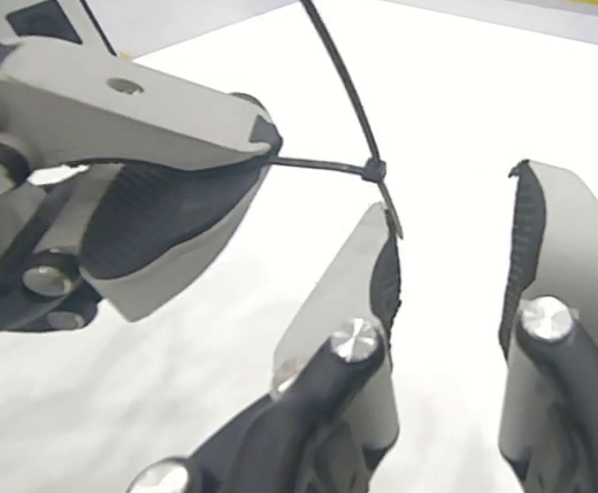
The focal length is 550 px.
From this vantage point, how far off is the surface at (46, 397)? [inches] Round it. 11 inches
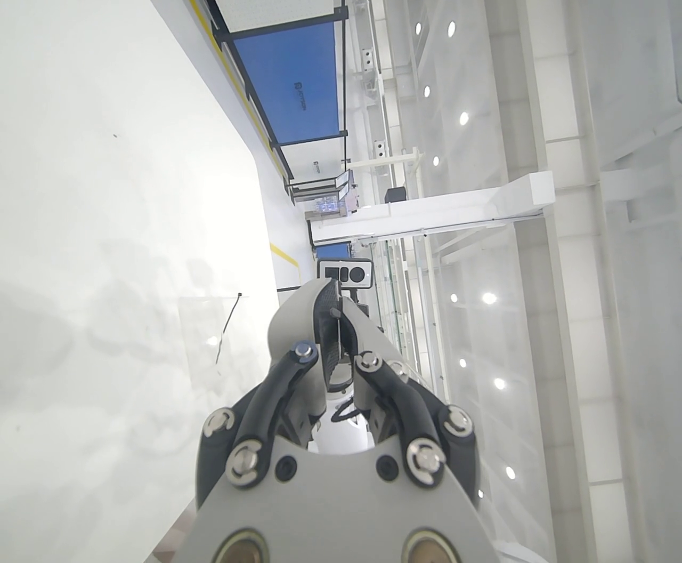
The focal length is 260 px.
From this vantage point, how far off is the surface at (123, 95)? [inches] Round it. 9 inches
